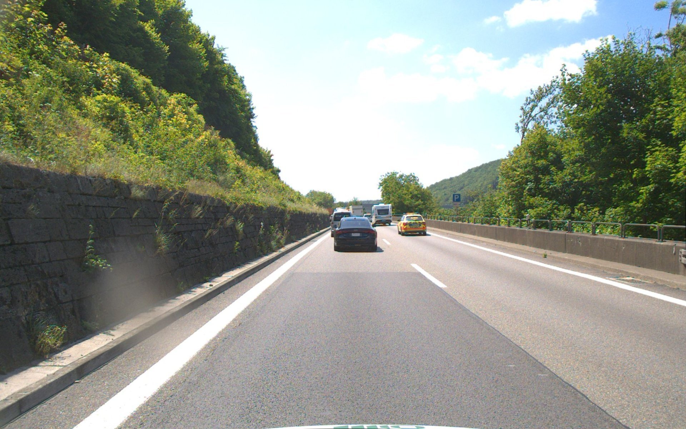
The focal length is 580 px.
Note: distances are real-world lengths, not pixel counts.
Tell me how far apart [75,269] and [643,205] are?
20.3 meters

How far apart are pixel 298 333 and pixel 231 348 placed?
1.10 m

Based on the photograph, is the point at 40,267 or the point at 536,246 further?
the point at 536,246

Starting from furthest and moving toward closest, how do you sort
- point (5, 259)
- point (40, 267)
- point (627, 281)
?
point (627, 281), point (40, 267), point (5, 259)

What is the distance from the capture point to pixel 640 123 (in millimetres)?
23035

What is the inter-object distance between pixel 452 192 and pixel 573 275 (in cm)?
2923

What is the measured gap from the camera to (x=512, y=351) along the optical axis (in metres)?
6.64

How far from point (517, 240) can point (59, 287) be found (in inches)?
902

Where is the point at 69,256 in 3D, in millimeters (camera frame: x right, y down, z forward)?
(-3296, 516, 6813)

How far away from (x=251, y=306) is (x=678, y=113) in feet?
56.5

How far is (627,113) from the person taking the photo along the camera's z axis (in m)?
22.8

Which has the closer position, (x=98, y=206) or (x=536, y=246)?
(x=98, y=206)

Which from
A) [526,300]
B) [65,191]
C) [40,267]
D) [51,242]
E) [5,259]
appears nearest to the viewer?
[5,259]

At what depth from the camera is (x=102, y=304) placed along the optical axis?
7.20 metres

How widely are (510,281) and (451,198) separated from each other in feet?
99.8

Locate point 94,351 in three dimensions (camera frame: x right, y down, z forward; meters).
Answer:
(-2.62, 1.38, 5.95)

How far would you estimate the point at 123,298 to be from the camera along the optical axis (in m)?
7.86

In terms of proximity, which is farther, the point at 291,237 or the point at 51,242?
the point at 291,237

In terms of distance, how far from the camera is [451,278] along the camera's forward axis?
46.4 feet

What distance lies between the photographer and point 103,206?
8.22m

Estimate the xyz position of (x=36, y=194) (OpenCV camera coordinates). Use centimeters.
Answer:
(-354, -18, 655)

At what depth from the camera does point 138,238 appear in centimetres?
931

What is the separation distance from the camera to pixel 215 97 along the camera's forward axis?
212 ft
